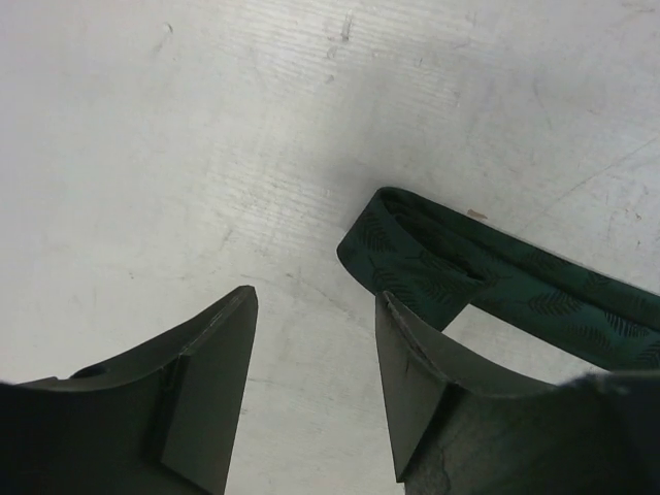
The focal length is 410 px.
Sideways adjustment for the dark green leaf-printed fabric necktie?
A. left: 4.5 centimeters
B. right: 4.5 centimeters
B
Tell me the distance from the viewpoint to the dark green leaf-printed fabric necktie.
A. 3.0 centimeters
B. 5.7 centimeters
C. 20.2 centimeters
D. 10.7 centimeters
C
